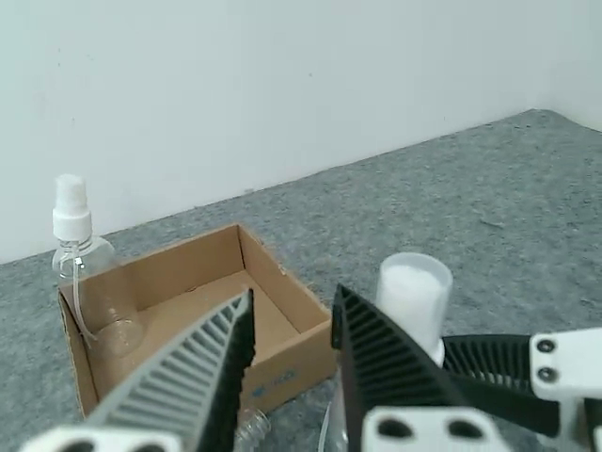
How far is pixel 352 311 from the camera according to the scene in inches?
4.35

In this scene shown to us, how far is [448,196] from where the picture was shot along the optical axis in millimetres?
479

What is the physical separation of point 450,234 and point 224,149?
0.273 m

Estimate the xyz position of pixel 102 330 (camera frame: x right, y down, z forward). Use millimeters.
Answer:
(-149, 77, 321)

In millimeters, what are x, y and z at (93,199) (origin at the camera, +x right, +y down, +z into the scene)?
(-230, -34, 475)

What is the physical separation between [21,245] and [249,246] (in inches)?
10.64

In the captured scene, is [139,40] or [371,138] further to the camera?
[371,138]

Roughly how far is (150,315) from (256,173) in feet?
0.791

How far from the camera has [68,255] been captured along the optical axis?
0.291 metres

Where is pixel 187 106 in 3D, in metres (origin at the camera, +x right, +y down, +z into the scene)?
(-0.122, -0.133, 0.462)

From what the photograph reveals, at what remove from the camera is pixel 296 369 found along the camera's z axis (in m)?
0.283

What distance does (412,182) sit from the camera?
50.8 cm

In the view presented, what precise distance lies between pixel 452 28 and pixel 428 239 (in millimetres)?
293

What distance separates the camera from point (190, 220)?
478 mm

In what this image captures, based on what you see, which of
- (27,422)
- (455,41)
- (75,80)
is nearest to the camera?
(27,422)

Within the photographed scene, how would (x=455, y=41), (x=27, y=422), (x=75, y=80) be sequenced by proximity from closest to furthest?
(x=27, y=422) < (x=75, y=80) < (x=455, y=41)

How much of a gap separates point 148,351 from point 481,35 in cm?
54.7

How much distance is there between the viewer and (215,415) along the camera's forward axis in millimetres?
83

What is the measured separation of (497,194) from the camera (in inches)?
18.71

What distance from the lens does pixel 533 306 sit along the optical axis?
1.136 feet

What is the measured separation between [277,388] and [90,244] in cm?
16.4

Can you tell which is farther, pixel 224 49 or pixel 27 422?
pixel 224 49

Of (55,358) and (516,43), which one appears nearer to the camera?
(55,358)
